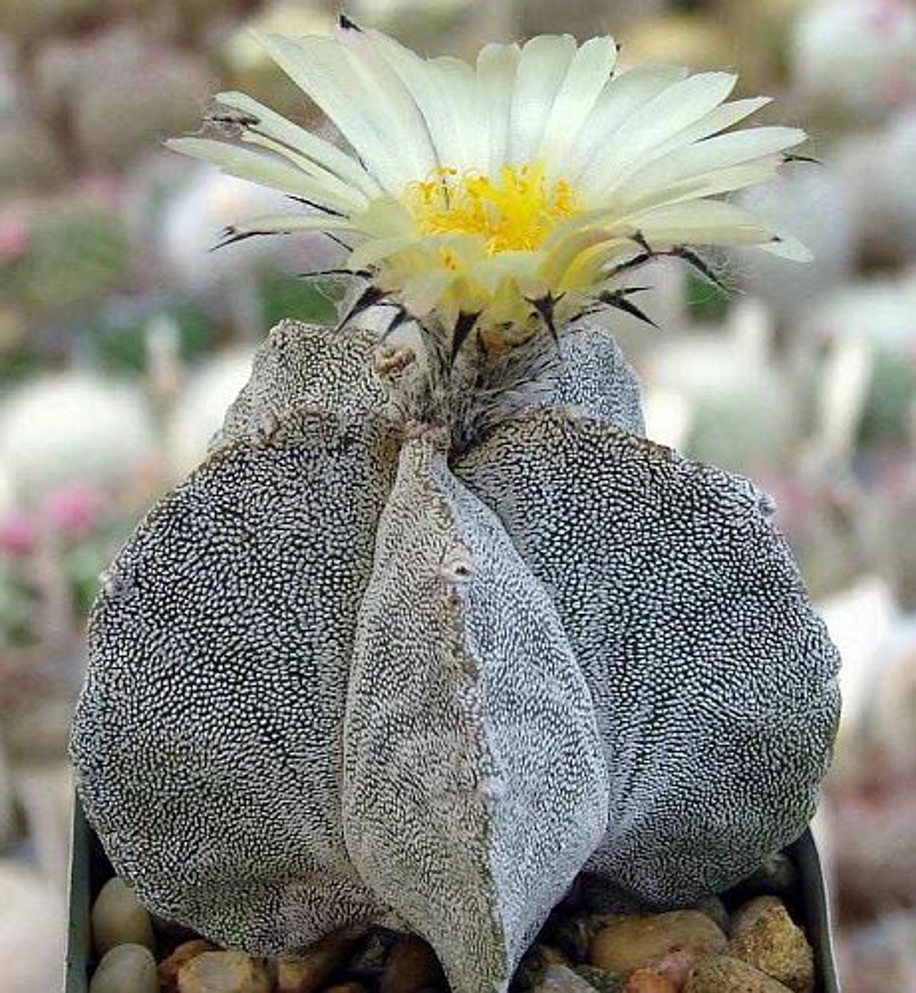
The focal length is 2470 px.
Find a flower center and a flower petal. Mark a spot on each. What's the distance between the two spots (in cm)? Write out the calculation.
Flower center: pixel (493, 205), depth ≈ 21.9 cm
Flower petal: pixel (259, 169), depth ≈ 20.8 cm
Gap across the image ≈ 2.0 cm
Depth gap = 21.9 − 20.8 = 1.1 cm
Total distance = √(gap across the image² + depth gap²) = √(2.0² + 1.1²) = 2.3 cm
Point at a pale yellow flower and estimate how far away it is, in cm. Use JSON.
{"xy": [505, 167], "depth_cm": 22.1}
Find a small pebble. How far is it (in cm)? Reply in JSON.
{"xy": [654, 940], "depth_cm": 23.9}
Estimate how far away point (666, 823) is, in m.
0.235
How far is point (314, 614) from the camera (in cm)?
22.2
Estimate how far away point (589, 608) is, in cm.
22.3
